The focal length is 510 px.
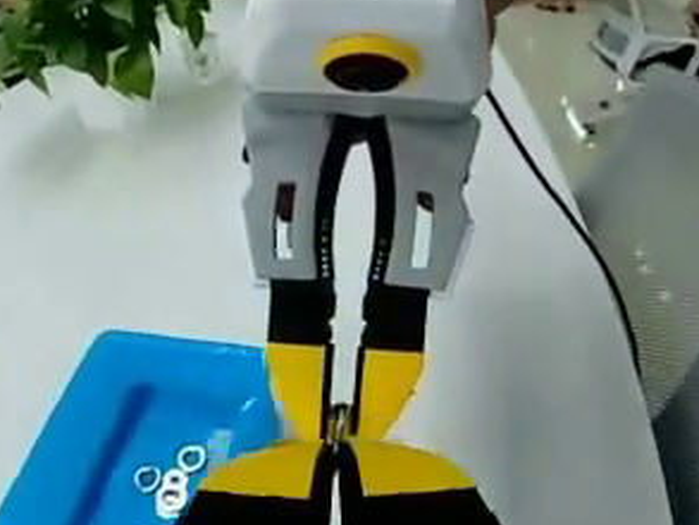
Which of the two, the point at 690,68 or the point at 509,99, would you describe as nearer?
the point at 509,99

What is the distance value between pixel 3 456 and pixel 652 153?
0.57 metres

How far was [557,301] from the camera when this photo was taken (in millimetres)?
366

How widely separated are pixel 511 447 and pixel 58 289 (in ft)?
1.32

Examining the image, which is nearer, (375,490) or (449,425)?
(375,490)

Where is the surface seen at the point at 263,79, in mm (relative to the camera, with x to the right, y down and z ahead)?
(-25, -53, 139)

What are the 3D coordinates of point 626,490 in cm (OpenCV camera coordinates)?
(16.1, 13.7, 24.1)

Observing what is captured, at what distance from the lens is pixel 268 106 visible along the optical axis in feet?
0.54

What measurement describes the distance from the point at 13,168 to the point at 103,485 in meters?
0.59

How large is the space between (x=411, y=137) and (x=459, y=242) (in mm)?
40

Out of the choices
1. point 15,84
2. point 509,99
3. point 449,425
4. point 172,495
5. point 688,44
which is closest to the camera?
point 172,495

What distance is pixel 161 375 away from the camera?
1.035ft

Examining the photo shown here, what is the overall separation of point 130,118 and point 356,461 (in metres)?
0.78

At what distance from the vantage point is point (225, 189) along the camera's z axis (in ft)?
1.74

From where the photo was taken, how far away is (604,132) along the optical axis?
216.0cm

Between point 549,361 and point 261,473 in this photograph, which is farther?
point 549,361

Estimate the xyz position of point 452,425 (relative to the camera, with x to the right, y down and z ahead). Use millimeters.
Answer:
(63, 101, 295)

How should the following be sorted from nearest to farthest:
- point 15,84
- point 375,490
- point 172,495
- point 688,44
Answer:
1. point 375,490
2. point 172,495
3. point 15,84
4. point 688,44

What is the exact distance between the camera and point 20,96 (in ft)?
3.15

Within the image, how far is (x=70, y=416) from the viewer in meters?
0.26

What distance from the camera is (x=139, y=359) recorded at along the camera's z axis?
1.013 ft

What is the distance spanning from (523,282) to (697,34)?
1.98 m

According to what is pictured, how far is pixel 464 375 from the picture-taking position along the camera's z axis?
0.32 m
